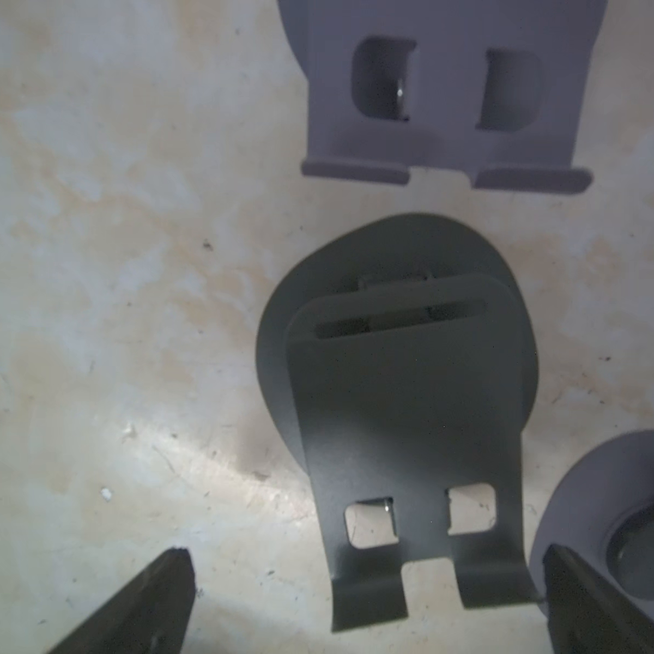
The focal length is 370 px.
To center the phone stand at x=397, y=408 on the tool axis, the gripper moves 6 millimetres right and 32 millimetres up.
Projected onto the approach axis, the distance from the fingertips to the phone stand at x=397, y=408 comes to 17 millimetres.
